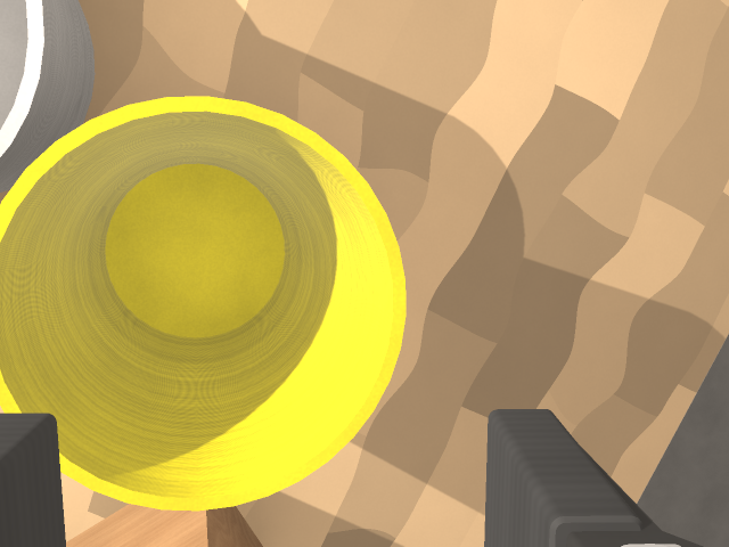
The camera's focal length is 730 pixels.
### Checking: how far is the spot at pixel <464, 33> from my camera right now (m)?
0.247 m.

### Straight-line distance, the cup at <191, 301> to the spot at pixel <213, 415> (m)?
0.054 m.

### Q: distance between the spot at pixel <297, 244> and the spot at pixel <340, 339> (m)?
0.048 m.

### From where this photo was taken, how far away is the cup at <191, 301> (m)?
0.238 m.

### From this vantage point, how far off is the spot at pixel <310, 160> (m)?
0.163 m.

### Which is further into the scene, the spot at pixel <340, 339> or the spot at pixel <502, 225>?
The spot at pixel <502, 225>.

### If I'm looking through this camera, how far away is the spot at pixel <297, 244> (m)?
0.227 m.

